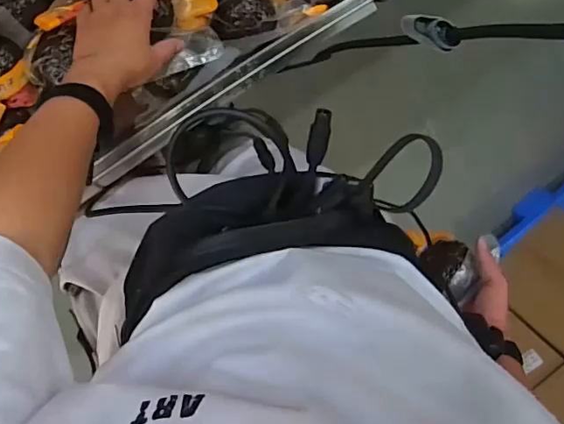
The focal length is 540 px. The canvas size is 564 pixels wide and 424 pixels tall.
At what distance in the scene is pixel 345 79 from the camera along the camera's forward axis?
1.57 metres

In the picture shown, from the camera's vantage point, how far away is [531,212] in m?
1.60

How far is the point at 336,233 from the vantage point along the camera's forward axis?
358 millimetres

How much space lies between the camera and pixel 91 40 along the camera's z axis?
1.632ft

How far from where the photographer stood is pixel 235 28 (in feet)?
2.00

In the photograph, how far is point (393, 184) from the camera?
1.62 meters

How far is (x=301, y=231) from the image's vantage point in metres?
0.35

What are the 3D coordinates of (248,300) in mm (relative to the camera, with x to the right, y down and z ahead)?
(-20, 52, 316)

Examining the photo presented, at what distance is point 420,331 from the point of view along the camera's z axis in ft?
0.90

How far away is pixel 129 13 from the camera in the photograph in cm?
51.4
